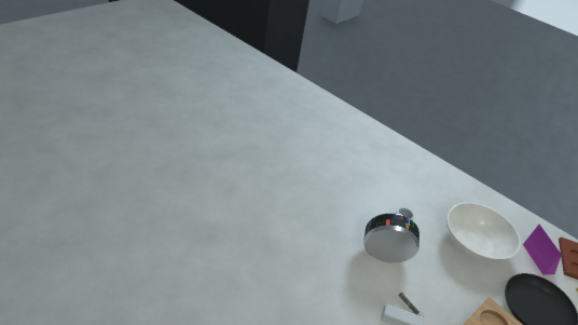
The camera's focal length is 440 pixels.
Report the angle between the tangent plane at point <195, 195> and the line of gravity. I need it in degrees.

90°.

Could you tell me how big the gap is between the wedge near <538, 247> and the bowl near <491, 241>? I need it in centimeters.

4 centimetres.

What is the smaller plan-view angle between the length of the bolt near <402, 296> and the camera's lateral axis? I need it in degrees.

56°.

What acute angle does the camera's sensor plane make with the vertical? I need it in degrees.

40°.

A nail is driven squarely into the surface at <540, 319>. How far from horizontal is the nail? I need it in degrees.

90°.

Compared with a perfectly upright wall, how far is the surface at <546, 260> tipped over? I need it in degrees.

0°.

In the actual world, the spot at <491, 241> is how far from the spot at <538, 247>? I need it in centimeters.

8 centimetres.

